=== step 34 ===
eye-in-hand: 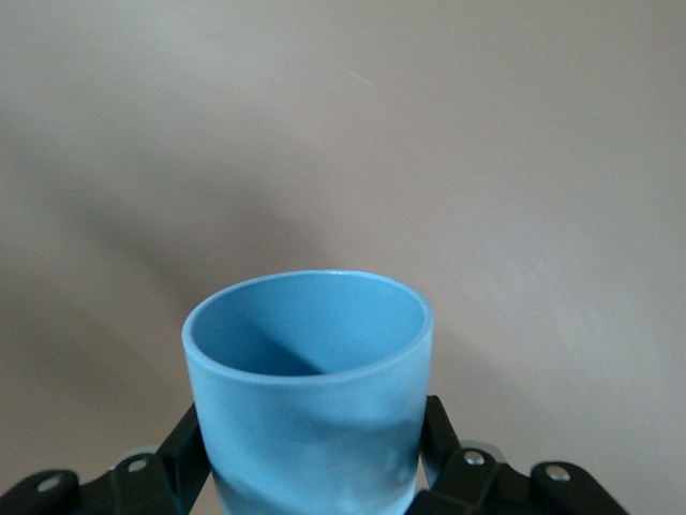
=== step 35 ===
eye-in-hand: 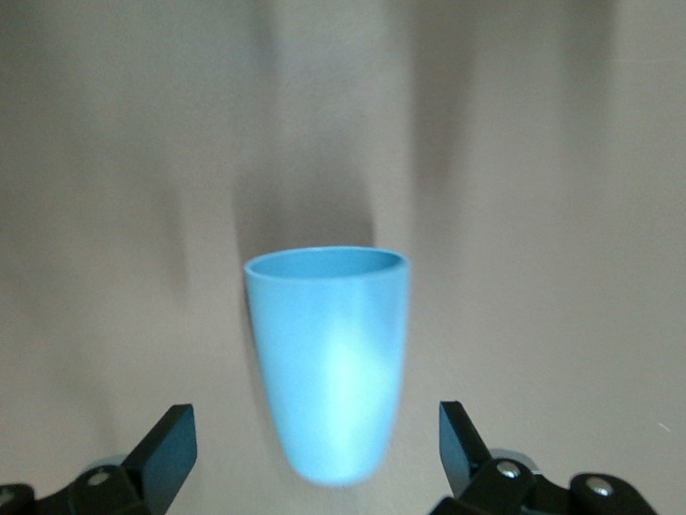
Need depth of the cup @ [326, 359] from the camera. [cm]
18.8 centimeters
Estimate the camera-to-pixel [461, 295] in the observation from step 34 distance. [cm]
27.9 centimeters
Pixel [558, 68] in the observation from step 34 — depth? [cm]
26.0 centimeters
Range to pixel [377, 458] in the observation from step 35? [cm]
22.1 centimeters
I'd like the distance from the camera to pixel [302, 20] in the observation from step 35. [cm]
22.8 centimeters
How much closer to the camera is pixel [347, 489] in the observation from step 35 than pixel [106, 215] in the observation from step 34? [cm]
3.9 centimeters
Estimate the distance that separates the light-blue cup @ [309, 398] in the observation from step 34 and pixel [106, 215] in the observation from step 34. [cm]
26.0 centimeters
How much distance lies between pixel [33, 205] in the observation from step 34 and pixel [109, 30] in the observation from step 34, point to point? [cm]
13.5 centimeters
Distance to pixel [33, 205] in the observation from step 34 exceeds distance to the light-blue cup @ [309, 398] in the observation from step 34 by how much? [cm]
19.9 centimeters
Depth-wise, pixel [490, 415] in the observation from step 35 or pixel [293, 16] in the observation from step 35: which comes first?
pixel [293, 16] in the observation from step 35
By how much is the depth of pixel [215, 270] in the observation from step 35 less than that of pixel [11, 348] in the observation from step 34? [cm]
8.1 centimeters
